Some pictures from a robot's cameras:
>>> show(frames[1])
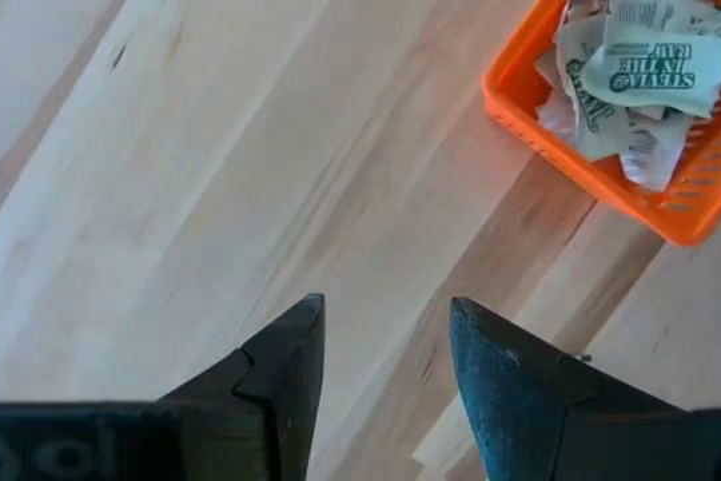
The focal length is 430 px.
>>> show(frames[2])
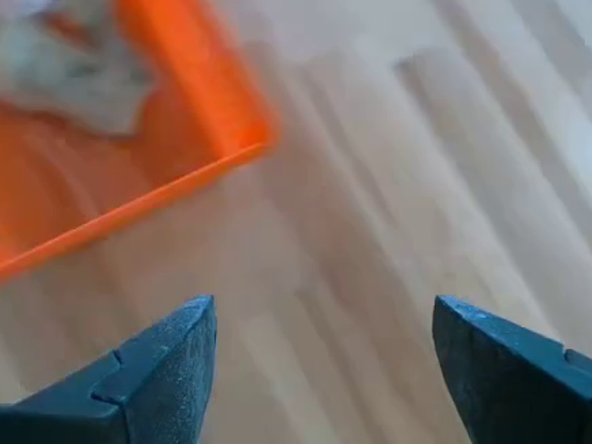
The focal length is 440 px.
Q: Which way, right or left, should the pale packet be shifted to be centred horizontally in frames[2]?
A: right
